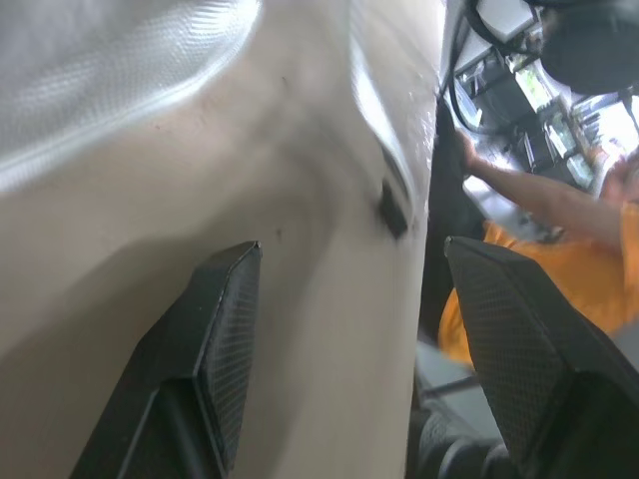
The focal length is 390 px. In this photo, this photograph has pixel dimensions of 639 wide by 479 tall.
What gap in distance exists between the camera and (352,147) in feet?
0.576

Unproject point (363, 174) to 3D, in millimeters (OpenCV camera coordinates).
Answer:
(19, -28, 173)

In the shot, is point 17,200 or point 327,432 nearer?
point 17,200

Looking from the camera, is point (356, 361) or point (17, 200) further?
point (356, 361)

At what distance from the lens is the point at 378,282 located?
0.487 feet

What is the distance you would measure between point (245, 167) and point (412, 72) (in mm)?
200

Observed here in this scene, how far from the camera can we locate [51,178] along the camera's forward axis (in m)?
0.078

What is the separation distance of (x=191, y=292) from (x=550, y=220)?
1.068m

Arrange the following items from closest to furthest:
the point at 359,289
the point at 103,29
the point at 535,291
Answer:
the point at 535,291
the point at 103,29
the point at 359,289

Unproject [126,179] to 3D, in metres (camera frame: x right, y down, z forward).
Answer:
(-0.044, -0.013, 0.089)

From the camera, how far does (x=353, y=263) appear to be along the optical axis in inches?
5.58

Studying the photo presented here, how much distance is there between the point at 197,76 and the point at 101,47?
3.0 cm

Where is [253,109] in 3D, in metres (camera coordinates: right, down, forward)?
(-0.023, -0.044, 0.134)

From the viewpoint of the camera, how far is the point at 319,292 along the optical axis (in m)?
0.122

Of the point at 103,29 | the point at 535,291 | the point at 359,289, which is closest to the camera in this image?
the point at 535,291

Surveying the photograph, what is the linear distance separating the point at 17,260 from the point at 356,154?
5.24 inches

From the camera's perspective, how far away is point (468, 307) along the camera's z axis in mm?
95

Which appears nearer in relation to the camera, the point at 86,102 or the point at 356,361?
the point at 86,102

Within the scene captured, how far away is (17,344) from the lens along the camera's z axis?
68 millimetres

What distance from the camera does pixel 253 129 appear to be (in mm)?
130

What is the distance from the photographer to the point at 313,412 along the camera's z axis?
10.0 cm

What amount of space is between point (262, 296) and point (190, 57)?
0.075m

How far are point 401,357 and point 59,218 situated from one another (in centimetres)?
11.2
